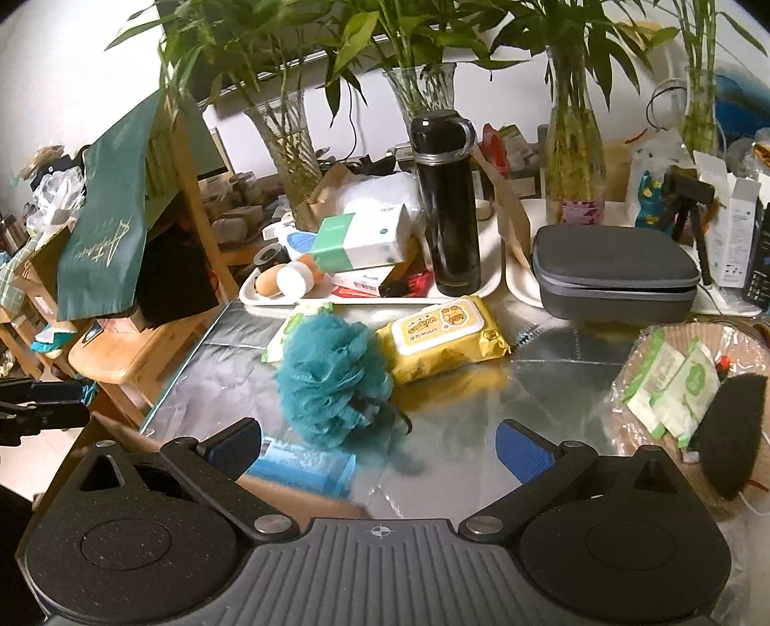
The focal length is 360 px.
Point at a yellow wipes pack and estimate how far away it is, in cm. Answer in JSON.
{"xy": [442, 337], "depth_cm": 37.1}
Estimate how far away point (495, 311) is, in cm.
44.9
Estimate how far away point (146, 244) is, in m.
0.669
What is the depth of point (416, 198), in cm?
54.4
